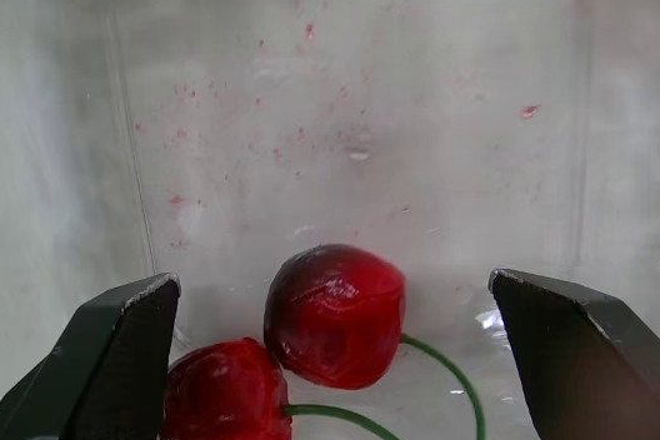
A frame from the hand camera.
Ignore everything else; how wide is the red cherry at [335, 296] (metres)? 0.028 metres
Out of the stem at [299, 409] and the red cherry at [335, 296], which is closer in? the red cherry
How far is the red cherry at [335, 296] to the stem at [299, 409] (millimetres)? 36 millimetres
